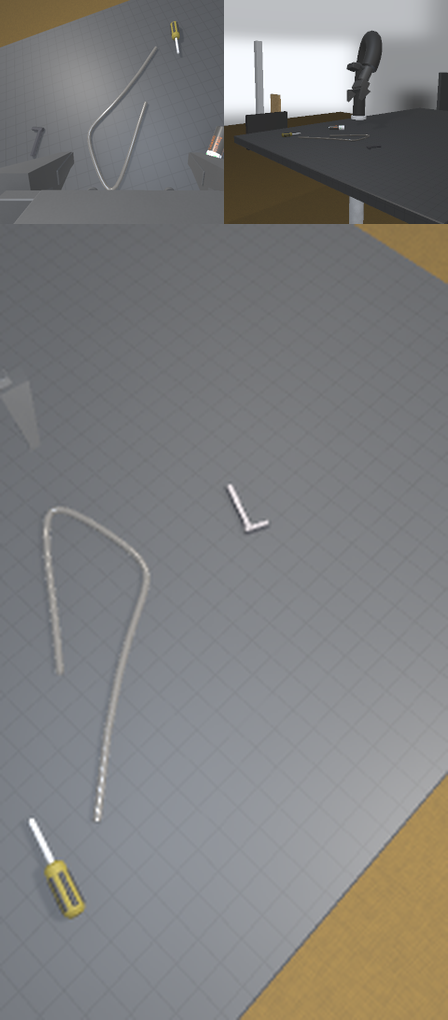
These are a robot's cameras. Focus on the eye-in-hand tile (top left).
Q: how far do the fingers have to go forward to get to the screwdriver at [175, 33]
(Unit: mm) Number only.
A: 233
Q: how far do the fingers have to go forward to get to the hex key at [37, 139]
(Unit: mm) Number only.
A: 165
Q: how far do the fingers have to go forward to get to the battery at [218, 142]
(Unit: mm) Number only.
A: 106
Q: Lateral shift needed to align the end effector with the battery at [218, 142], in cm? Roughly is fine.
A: right: 14
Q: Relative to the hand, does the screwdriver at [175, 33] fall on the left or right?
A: right
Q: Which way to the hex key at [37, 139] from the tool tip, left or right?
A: left
